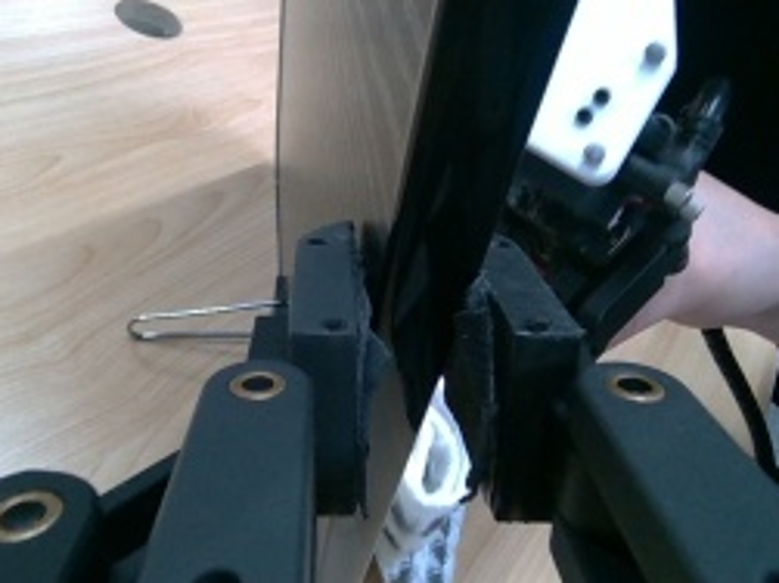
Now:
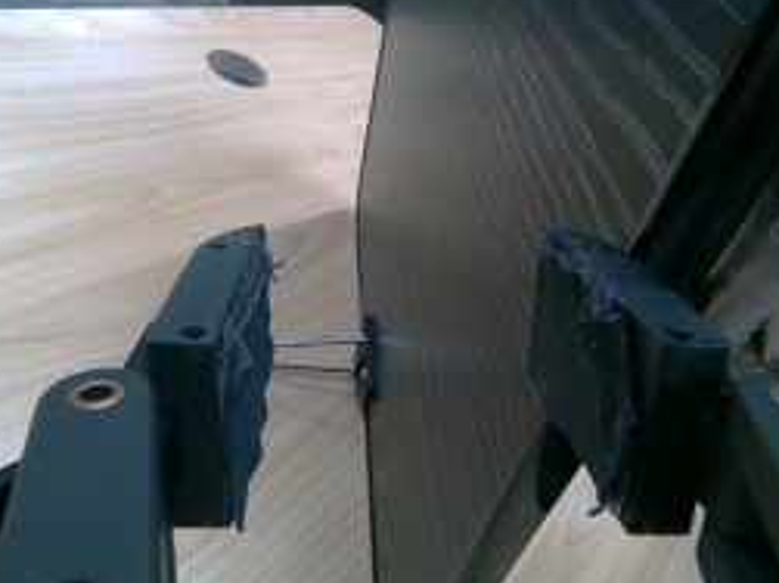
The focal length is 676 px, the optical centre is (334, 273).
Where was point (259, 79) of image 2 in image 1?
[173, 28]
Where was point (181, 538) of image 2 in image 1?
hidden
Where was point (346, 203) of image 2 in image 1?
[265, 157]
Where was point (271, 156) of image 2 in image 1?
[186, 112]
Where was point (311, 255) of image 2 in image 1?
[228, 215]
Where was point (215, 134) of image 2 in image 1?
[124, 92]
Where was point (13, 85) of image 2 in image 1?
out of view
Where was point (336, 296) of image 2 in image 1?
[254, 256]
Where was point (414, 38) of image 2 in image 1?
out of view
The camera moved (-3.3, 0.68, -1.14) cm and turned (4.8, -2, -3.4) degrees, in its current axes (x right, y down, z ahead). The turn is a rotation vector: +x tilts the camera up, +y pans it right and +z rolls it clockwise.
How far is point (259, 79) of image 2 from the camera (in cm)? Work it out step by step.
Same point in image 1: (173, 28)
Lens distortion: small
With the camera's turn undone = (173, 28) rotated by (-4.8, 2, 3.4) degrees = (214, 84)
Parallax in x = 214 - 259 = -45 px
Pixels from centre = 214 - 334 = -120 px
Depth = (focal length * move right - pixels from centre * move ahead) / parallax = (676 * (-3.3) - (-120) * (-1.14)) / (-45) = (-2230.8 - 136.8) / (-45) = -2367.6 / (-45) = 52.6 cm
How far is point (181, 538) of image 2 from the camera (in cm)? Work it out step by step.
Same point in image 1: hidden, so can't triangulate
Depth ≈ 25.7 cm
